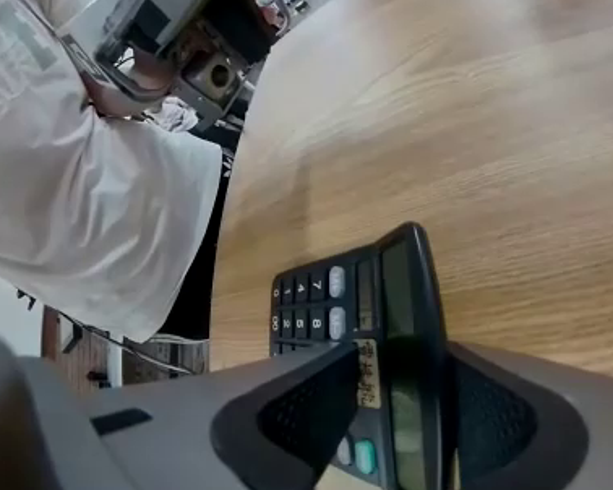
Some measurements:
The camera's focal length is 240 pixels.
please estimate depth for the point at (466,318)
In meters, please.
0.099 m
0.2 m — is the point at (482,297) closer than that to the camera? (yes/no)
yes
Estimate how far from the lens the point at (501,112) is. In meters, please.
0.098 m
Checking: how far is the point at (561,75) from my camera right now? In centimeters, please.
6.9 cm
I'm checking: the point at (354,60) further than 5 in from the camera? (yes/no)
yes
